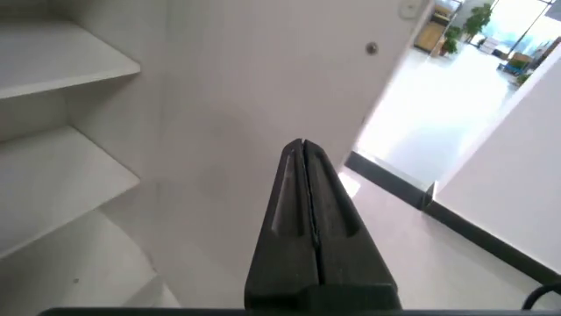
measured depth of pixel <556, 104> (millimeters)	883
